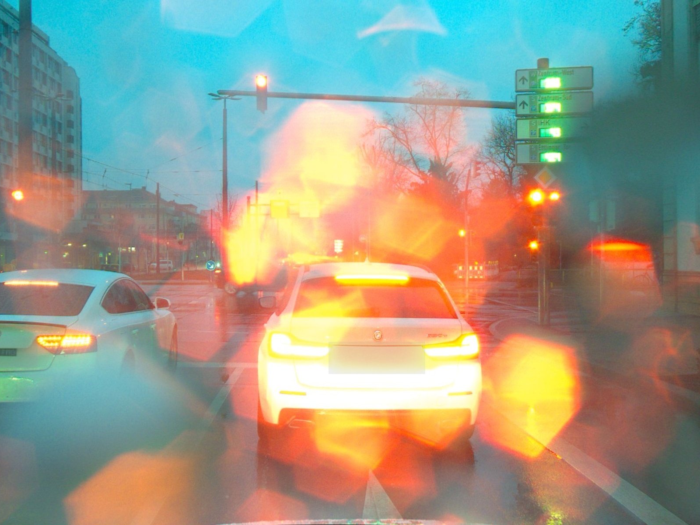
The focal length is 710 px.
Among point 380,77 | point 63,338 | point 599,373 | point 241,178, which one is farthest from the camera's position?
point 241,178

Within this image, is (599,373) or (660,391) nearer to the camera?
(660,391)

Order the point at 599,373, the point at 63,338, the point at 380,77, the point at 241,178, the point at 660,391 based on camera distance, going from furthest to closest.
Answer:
1. the point at 241,178
2. the point at 599,373
3. the point at 660,391
4. the point at 63,338
5. the point at 380,77

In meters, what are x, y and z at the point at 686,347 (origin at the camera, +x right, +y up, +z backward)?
(5.45, -1.31, -11.61)

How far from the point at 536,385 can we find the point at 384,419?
112 centimetres

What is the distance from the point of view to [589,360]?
35.2ft

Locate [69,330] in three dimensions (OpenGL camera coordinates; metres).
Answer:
(-2.29, -0.53, -5.71)

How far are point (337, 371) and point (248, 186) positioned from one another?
65267 mm

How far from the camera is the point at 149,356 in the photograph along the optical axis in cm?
720

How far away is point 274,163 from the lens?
6931 cm

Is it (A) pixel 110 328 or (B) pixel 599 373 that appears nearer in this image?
(A) pixel 110 328

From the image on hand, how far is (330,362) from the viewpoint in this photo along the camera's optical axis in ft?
17.0

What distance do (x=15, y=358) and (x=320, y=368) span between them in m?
2.45

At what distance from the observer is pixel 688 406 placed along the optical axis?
26.1 feet

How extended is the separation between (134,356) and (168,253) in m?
43.3

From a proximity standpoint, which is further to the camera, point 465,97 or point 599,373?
point 465,97

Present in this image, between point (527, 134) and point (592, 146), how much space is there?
60.7 inches

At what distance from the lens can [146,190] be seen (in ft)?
158

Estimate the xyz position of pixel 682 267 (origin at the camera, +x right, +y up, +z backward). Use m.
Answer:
(8.77, -0.12, -18.90)

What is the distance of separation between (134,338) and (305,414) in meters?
2.16

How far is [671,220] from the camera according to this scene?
757 inches

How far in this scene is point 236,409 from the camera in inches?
204

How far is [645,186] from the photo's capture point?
656 inches
